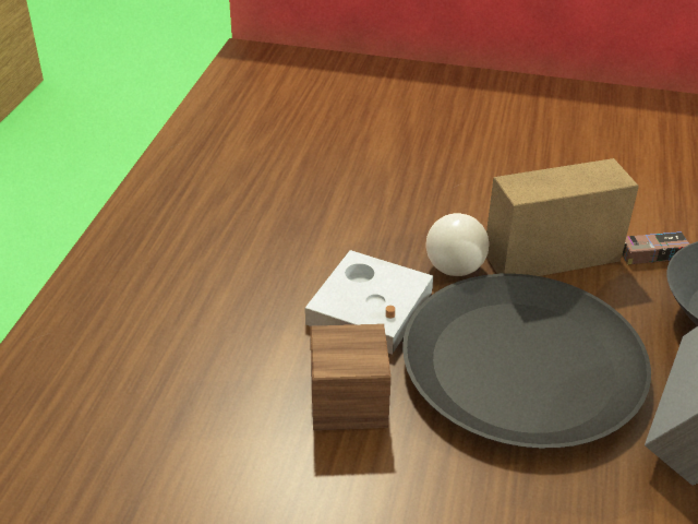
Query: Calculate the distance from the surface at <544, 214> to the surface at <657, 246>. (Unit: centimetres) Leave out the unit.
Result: 13
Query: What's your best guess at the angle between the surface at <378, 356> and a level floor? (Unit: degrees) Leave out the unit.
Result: 0
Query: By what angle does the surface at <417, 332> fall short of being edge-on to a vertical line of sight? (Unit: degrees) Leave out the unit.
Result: 57
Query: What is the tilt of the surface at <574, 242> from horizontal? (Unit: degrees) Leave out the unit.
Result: 90
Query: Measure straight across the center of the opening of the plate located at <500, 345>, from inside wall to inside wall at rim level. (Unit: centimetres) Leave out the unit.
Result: 19
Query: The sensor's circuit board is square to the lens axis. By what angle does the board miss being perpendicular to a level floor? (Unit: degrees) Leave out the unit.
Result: 39
